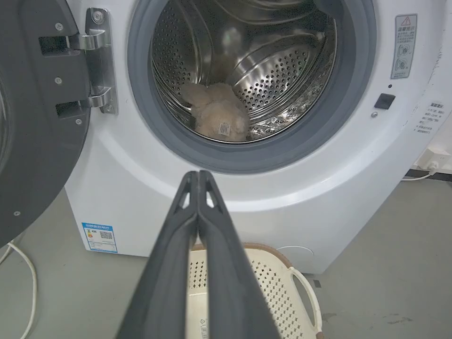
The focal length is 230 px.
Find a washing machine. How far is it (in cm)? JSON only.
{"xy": [47, 106], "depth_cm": 26.7}
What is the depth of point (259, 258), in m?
0.502
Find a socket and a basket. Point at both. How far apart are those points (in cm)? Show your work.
Socket: pixel (434, 157), depth ≈ 93.2 cm
Basket: pixel (275, 272), depth ≈ 49.0 cm
Gap in the image plane ≈ 87.9 cm
Depth gap = 93.2 - 49.0 = 44.2 cm
Distance = √(gap in the image plane² + depth gap²) = √(87.9² + 44.2²) = 98.4 cm
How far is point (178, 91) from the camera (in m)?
0.621
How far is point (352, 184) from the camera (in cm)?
39.6
